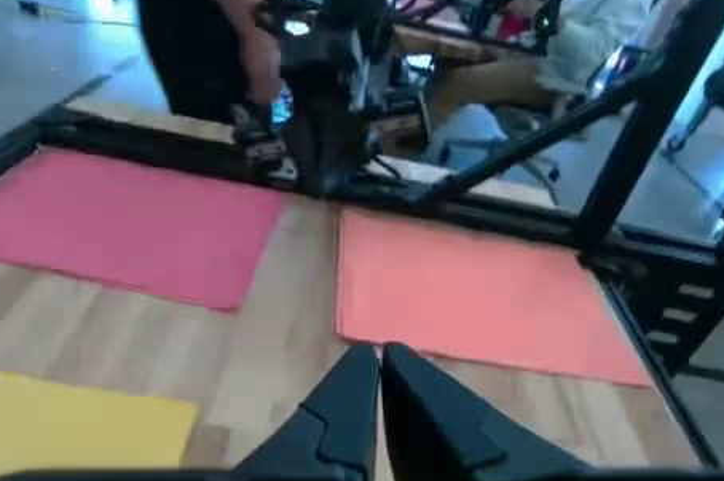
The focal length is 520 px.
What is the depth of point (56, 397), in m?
0.385
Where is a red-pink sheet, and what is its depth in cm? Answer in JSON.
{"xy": [152, 230], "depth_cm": 58.6}
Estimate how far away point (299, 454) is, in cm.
6.1
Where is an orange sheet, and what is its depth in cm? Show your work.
Pixel: (479, 297)
Opposite edges: (340, 272), (616, 322)
Size in pixels = sqrt((616 - 340)^2 + (322 - 272)^2) = 280 px
Actual size: about 32.4 cm
Depth = focal length * actual size / size in pixels = 520 * 32.4 / 280 = 60.2 cm
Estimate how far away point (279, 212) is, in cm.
66.7
